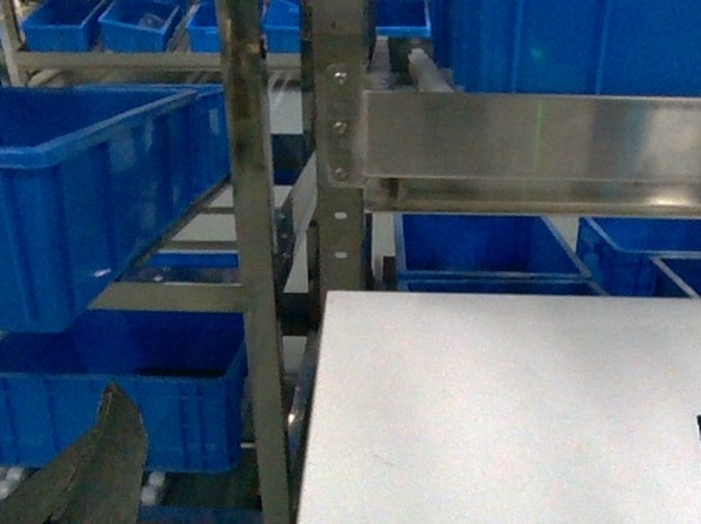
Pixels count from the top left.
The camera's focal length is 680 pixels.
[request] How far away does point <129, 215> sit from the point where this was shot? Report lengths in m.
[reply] 0.745 meters
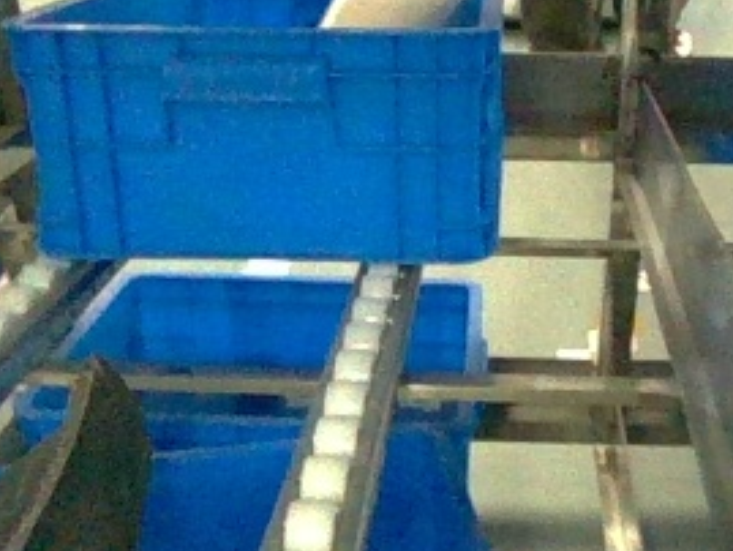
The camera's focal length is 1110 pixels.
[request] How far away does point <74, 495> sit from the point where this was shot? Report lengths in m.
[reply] 0.092 meters
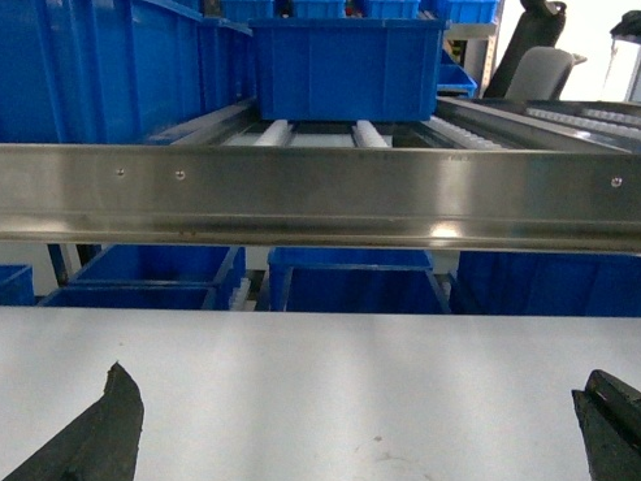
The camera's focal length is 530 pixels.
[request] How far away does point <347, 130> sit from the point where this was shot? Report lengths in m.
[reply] 0.966 meters
